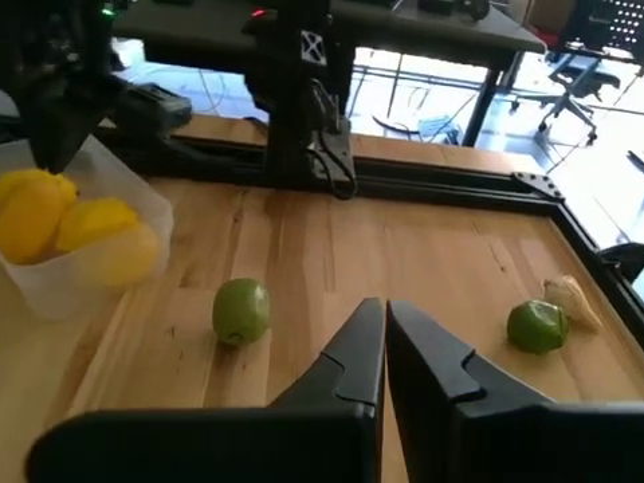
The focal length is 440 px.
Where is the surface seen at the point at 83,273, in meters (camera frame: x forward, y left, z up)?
(0.344, 0.181, -0.024)

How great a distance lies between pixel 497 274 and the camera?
471 millimetres

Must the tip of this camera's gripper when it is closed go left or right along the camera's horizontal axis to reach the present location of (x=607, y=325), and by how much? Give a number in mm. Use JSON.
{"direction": "right", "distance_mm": 277}

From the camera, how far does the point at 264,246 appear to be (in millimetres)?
462

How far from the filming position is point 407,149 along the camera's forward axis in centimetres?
66.7

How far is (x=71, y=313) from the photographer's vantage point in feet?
1.197

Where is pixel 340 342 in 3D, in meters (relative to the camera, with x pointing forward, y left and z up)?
(0.078, -0.003, -0.018)

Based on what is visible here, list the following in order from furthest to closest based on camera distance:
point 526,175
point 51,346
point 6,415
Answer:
point 526,175 > point 51,346 > point 6,415

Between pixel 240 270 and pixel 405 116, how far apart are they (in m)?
2.563

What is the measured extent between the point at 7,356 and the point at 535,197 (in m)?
0.596

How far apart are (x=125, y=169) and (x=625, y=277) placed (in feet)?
1.858

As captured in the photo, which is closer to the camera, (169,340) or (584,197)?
(169,340)

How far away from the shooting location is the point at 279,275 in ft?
1.410

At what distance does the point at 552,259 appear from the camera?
0.504m

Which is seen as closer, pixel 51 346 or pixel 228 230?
pixel 51 346

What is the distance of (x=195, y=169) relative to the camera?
1.767 ft

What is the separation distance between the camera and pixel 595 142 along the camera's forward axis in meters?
3.091

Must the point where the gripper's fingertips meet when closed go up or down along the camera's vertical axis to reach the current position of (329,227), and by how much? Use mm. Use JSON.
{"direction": "up", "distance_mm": 35}

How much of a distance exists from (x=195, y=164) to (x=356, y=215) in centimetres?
20.4

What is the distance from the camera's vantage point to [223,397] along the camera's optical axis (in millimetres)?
324

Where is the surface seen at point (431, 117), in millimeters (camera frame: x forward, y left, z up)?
(2806, -719, 811)

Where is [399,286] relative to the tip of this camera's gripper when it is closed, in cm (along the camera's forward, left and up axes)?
(32.9, -6.1, -2.7)

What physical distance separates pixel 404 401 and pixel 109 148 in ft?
1.798

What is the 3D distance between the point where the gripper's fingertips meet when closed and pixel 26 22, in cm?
29.1

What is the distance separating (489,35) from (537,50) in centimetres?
9.3

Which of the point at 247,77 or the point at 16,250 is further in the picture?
the point at 247,77

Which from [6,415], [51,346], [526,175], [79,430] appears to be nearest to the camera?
[79,430]
